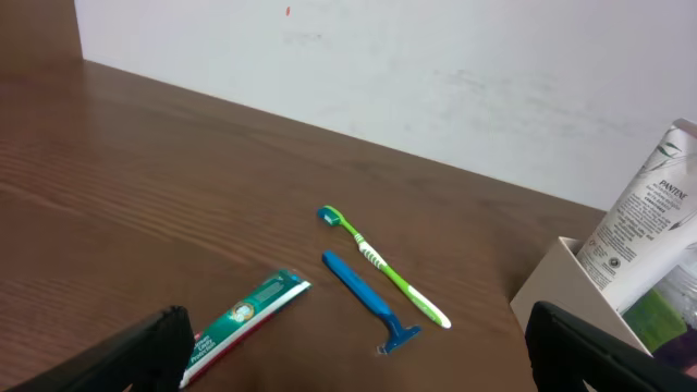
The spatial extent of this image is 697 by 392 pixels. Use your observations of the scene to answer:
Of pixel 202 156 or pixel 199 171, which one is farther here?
pixel 202 156

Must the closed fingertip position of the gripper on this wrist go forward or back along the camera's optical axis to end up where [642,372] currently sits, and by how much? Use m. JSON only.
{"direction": "back", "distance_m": 0.035}

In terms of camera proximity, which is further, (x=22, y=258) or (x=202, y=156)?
(x=202, y=156)

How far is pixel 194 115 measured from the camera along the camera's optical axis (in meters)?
0.54

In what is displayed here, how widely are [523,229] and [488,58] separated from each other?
25.5 centimetres

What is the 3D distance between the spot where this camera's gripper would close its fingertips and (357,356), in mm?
197

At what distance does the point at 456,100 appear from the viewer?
1.836 ft

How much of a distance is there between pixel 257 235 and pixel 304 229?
2.01 inches

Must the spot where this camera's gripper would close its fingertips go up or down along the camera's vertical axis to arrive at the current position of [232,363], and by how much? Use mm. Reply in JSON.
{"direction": "down", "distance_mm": 81}

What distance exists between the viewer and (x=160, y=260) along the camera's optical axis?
0.30 metres

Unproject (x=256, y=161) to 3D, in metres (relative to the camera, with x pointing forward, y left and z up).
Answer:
(0.476, 0.128, 0.048)

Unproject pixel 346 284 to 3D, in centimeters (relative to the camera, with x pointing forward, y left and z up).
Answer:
(32.3, 0.4, -8.0)

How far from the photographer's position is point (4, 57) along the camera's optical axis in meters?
0.51

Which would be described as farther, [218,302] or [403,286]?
[403,286]

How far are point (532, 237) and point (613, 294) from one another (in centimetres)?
21.9

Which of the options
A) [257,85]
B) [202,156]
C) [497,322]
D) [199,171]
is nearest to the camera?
[497,322]

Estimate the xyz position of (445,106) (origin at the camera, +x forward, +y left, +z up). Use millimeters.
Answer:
(566, -151, 146)

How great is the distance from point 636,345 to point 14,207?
49.2 cm

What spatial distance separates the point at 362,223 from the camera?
1.361ft

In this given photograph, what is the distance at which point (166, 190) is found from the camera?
0.38 m

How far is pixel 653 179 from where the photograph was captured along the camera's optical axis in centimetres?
25.9

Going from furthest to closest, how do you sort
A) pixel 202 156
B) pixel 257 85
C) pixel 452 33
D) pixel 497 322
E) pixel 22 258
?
pixel 257 85 → pixel 452 33 → pixel 202 156 → pixel 497 322 → pixel 22 258

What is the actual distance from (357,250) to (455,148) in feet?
1.04

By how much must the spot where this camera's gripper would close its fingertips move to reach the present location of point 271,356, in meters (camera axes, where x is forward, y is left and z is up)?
(0.159, 0.057, -0.082)

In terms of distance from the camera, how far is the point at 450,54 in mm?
526

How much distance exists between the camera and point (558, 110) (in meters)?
0.54

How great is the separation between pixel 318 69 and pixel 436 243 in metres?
0.34
